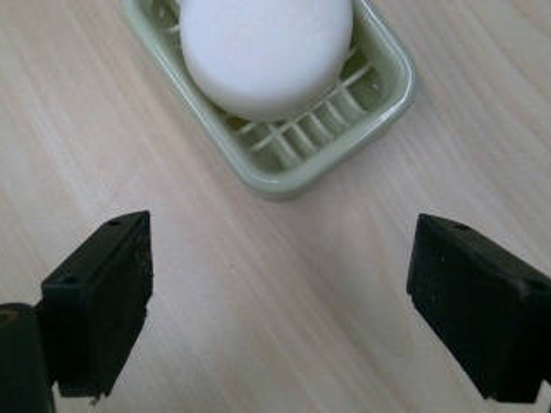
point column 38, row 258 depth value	18.5 cm
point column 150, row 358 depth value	18.4 cm
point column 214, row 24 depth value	13.3 cm
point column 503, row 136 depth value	18.4 cm
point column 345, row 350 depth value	18.4 cm
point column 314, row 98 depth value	14.5 cm
